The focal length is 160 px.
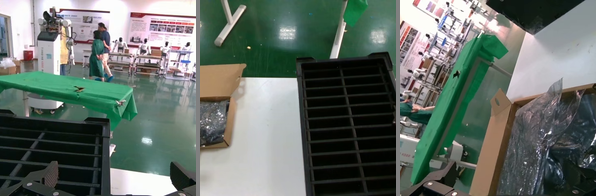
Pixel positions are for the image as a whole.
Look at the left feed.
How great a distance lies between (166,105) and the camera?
3.282 metres

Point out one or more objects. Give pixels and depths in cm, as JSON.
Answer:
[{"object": "green-draped table", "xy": [64, 92], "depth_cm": 83.4}]

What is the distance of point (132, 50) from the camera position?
20.278 ft

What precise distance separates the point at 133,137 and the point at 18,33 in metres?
6.257

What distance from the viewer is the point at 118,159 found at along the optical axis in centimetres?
164.7

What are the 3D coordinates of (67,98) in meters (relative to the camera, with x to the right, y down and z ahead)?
(-0.155, 0.005, 0.823)

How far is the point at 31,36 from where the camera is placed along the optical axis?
6.835m

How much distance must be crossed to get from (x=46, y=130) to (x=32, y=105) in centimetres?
206.2

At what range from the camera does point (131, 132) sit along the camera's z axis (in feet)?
7.192

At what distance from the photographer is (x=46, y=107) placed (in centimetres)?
237.3

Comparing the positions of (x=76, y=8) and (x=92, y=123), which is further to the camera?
(x=76, y=8)

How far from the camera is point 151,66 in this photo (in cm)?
578.1

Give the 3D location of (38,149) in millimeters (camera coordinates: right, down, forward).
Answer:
(-145, 127, 395)

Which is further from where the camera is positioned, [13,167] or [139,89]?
[139,89]

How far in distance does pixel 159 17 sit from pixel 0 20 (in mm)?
5727

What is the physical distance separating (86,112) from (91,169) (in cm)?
222.8

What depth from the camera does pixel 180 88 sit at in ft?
15.221

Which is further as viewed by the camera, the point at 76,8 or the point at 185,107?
the point at 76,8
